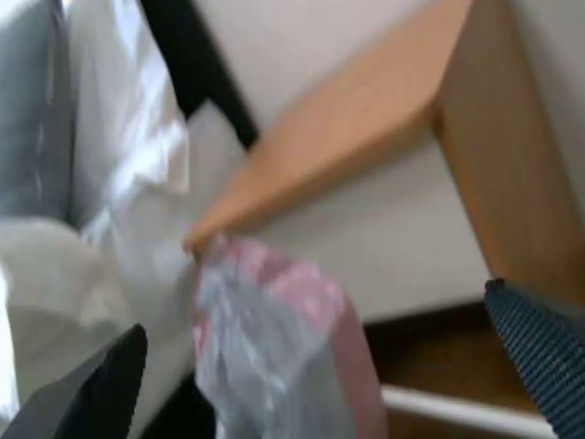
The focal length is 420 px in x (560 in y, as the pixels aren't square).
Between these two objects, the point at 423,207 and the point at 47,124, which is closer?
the point at 423,207

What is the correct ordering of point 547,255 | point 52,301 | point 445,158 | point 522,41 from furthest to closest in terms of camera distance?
point 522,41 > point 547,255 > point 52,301 > point 445,158

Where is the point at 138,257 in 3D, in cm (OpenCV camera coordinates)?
(-23.2, 4.3, 63.0)

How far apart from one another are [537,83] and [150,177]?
599 mm

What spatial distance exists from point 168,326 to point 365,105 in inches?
14.96

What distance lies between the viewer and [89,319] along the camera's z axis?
472 millimetres

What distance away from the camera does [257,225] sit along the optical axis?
0.495m

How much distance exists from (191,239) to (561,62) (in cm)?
54.8

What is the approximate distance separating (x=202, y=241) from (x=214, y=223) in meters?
0.036

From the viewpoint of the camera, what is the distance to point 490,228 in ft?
1.295

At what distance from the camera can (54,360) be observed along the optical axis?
1.448ft

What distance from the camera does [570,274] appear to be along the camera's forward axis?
595 millimetres

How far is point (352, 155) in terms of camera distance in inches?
15.02

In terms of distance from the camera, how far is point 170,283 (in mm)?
642

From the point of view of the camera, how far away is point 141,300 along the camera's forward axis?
23.94 inches

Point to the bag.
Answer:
[288,384]

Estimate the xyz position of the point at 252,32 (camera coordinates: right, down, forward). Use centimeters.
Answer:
(-7.6, -26.6, 81.4)

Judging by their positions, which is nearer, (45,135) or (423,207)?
(423,207)
